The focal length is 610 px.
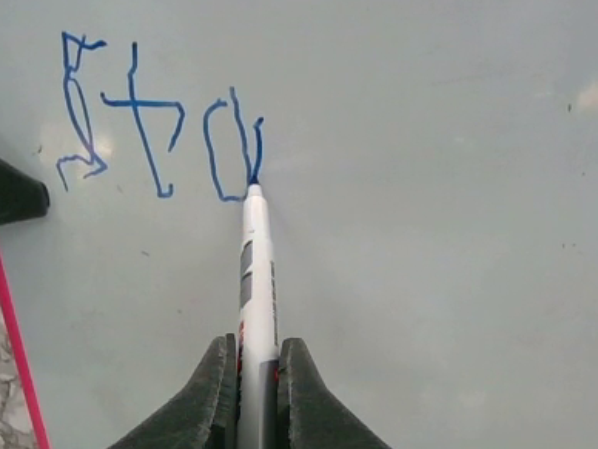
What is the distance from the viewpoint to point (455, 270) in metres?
0.21

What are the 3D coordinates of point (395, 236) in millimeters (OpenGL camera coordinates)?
(33, -4, -209)

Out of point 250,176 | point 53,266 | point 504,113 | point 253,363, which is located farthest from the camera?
point 53,266

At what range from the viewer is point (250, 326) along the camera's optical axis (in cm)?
14.4

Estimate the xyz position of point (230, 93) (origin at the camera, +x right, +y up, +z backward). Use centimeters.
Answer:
(-2.2, 4.2, -19.7)

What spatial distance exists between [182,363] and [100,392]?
0.04 m

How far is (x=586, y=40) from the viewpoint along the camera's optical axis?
0.17 meters

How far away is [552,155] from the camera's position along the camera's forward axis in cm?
18.8

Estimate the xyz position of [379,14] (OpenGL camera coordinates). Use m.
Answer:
(0.023, 0.060, -0.179)

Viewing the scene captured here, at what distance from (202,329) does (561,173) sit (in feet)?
0.47

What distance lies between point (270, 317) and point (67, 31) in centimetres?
11.8

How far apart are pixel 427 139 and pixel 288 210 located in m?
0.05

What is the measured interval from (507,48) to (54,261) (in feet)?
0.59

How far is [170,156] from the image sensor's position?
0.686 ft

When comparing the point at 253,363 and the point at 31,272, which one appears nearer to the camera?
the point at 253,363

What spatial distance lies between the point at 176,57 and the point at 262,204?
5.4 centimetres

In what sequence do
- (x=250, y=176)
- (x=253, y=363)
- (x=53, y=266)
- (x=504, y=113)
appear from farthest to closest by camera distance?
(x=53, y=266), (x=250, y=176), (x=504, y=113), (x=253, y=363)

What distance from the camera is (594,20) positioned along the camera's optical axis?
17.1cm

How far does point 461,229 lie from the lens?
0.20 meters

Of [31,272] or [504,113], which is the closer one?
[504,113]

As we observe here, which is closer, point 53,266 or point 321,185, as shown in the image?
point 321,185

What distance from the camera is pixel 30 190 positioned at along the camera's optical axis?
0.705 feet

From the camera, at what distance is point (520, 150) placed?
0.19 metres
